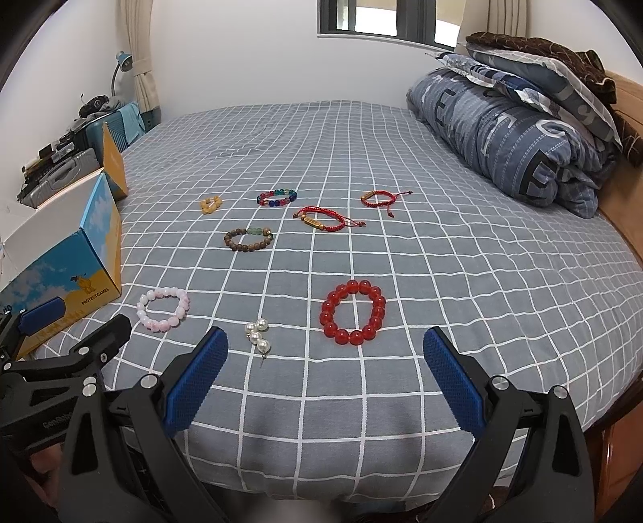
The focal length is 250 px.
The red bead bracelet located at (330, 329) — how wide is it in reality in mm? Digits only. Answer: 65
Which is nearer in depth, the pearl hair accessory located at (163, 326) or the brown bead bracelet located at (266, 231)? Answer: pearl hair accessory
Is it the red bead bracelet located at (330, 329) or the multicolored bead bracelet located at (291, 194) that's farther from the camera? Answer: multicolored bead bracelet
